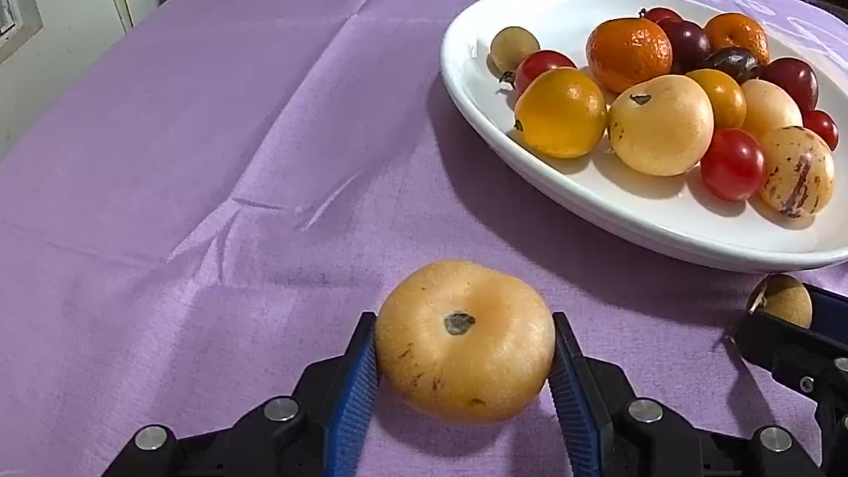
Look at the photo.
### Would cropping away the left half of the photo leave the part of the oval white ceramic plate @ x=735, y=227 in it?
Yes

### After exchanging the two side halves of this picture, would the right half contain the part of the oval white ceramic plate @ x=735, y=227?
No

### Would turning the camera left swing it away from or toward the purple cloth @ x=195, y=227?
Toward

